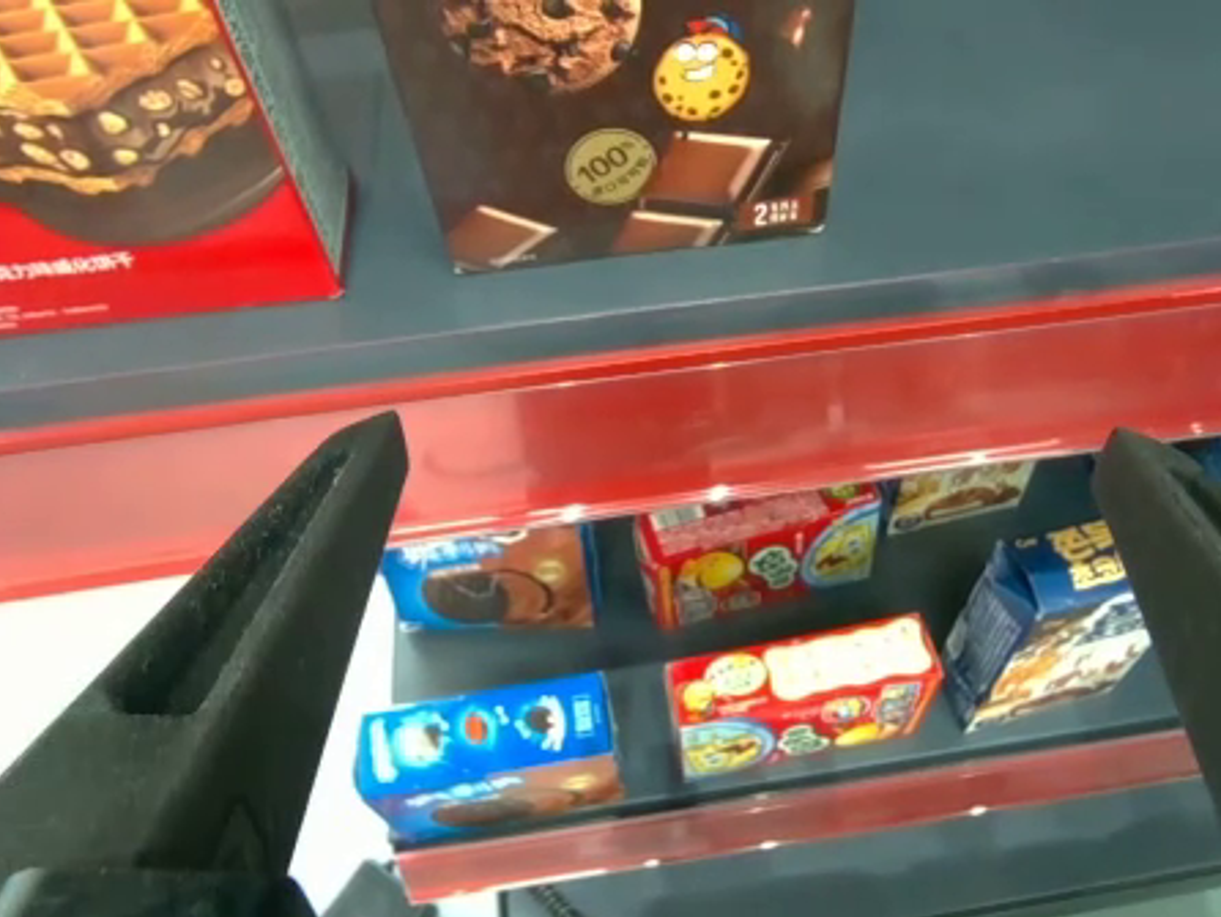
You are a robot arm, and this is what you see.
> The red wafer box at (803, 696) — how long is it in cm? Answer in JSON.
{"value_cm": 14.6}
